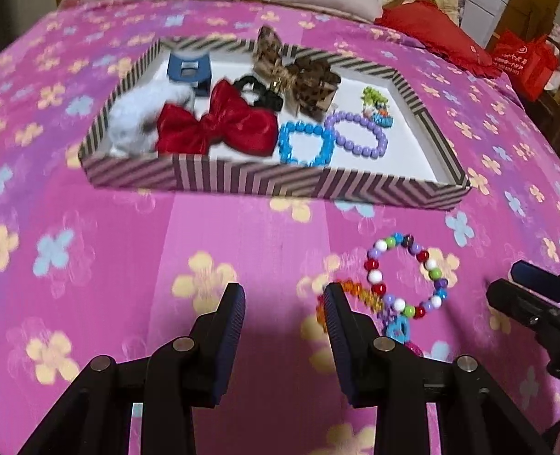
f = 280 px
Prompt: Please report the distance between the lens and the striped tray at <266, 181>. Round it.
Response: 0.20 m

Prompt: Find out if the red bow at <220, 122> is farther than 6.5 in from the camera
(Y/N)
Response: Y

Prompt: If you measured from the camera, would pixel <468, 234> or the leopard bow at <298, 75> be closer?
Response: pixel <468, 234>

